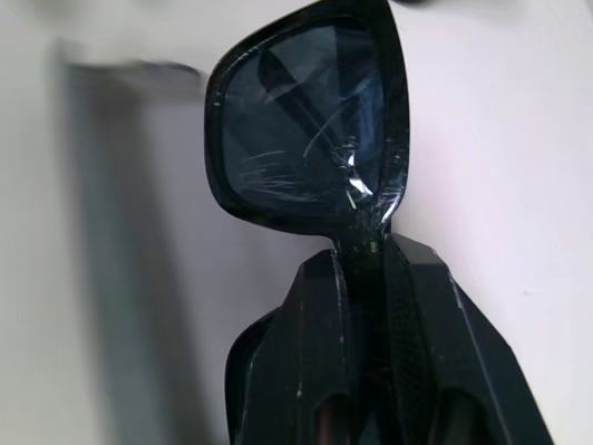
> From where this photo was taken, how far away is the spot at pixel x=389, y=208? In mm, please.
102 millimetres
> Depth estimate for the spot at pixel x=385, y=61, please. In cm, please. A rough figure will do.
11 centimetres
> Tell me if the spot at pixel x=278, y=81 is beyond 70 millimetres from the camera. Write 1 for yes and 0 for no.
1
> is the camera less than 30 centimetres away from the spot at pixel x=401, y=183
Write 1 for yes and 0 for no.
1
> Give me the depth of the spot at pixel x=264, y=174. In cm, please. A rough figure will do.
11 centimetres
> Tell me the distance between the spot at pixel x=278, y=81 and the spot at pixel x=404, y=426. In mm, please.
88 millimetres
